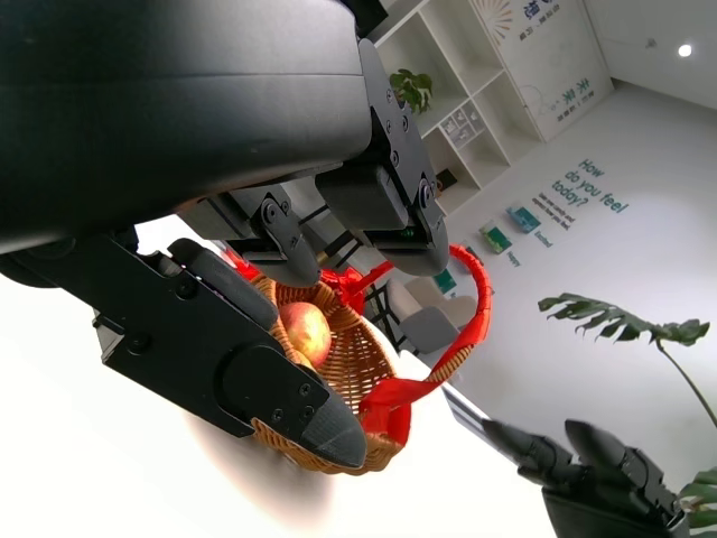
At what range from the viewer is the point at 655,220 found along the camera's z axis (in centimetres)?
286.9

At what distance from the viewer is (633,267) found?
2795 millimetres

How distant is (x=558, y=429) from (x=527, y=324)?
731 millimetres

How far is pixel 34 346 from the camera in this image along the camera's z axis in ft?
0.807

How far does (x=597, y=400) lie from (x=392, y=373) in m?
2.545

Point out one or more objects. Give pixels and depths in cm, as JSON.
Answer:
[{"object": "leafy plant", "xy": [627, 325], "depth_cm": 163.1}]

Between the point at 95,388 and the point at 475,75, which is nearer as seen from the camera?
the point at 95,388

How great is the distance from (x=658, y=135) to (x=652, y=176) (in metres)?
0.391

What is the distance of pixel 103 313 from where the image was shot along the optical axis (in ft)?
0.253

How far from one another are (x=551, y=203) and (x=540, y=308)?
6.073 feet

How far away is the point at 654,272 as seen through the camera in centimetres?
269.8

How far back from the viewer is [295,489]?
341 mm

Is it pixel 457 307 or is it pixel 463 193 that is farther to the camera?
pixel 463 193

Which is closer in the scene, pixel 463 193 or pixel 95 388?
pixel 95 388

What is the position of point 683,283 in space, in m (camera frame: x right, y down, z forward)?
(1.867, 0.082, 2.571)

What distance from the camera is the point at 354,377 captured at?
0.445m

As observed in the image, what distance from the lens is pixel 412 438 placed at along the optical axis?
595mm

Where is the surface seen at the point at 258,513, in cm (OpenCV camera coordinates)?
(-7.1, 16.4, 29.5)
